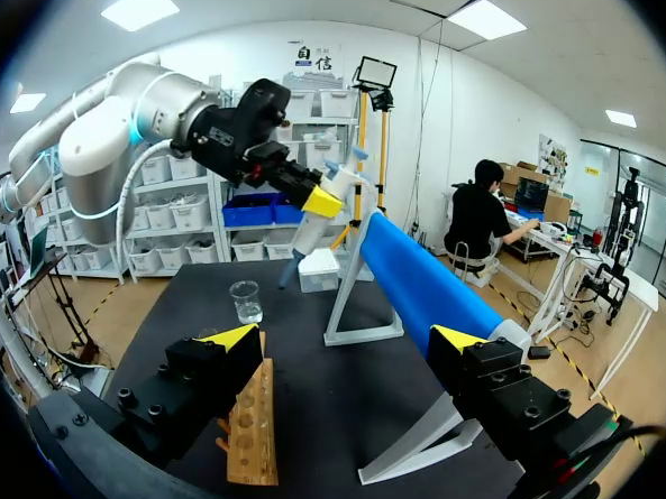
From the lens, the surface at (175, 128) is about 0.188 m away.
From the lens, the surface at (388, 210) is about 2.528 m away.
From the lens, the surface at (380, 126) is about 2.142 m away.
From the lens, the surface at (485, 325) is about 0.121 m away.
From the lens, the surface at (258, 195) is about 2.224 m away.
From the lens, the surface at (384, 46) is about 1.801 m away.
